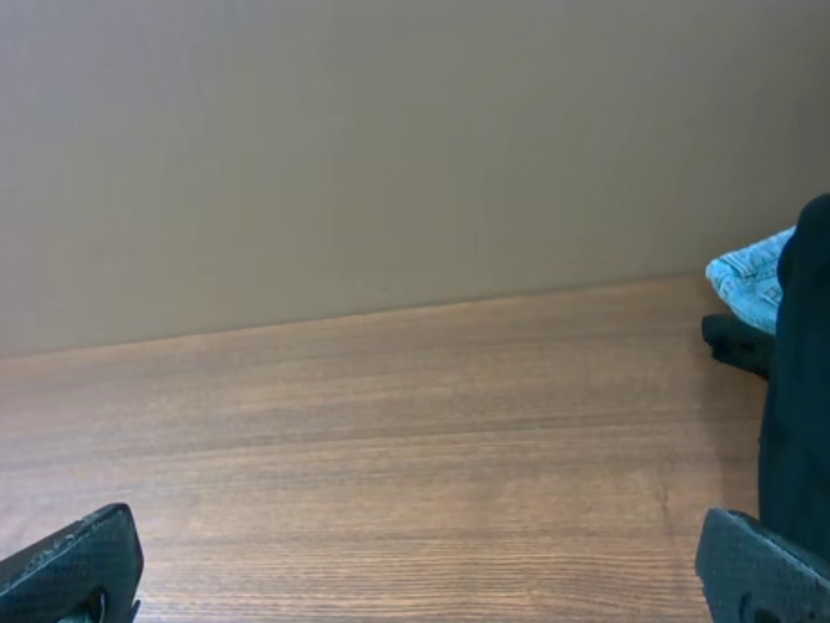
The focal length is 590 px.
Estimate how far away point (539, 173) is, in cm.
56.2
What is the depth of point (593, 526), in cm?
33.2
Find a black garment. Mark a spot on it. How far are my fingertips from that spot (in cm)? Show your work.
Where the fingertips would meet: pixel (431, 536), depth ≈ 9.5 cm
Black garment: pixel (739, 343), depth ≈ 44.6 cm
Ahead = object depth - fingertip depth = 44.6 - 9.5 = 35.1 cm
Right of the fingertips ≈ 23.5 cm
Down from the fingertips ≈ -1.9 cm
Distance = √(ahead² + right² + down²) = √(35.1² + 23.5² + (-1.9)²) = 42.3 cm
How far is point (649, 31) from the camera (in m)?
0.494
